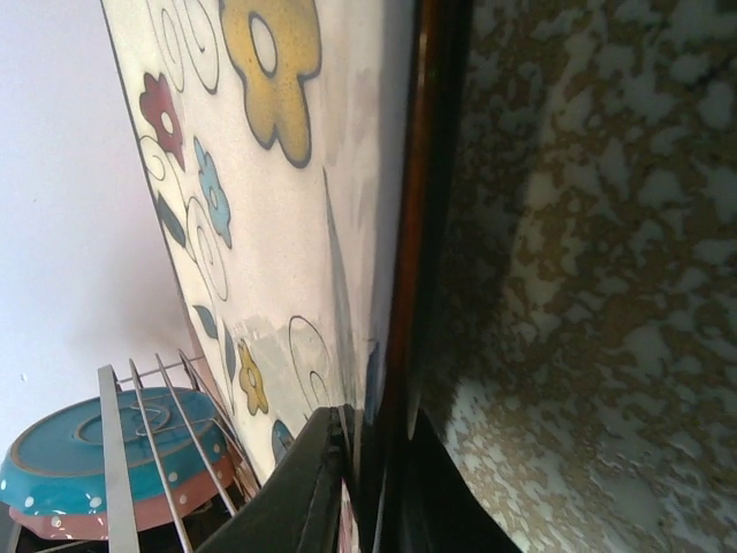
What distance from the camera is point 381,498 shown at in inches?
3.07

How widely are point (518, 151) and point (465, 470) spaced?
8.0 centimetres

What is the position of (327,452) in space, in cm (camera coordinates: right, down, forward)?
(-0.6, 2.9, 7.2)

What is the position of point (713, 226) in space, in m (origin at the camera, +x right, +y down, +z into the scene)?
(0.039, -0.005, 0.050)

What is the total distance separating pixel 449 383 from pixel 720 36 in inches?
3.18

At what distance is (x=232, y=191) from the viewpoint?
0.146 meters

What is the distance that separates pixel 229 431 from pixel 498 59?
1.392ft

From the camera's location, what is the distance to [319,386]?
0.131m

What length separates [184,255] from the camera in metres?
0.232

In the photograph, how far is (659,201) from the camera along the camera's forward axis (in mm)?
54

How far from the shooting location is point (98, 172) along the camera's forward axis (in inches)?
18.33

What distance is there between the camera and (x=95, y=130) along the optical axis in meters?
0.444

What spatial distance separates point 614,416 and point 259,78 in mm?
101

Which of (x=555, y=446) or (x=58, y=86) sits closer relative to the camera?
(x=555, y=446)

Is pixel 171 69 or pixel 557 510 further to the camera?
pixel 171 69

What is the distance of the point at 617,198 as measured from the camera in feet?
0.194

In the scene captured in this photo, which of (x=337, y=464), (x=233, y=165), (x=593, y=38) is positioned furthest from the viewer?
(x=233, y=165)

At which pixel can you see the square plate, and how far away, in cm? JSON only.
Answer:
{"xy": [265, 173], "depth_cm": 12.1}
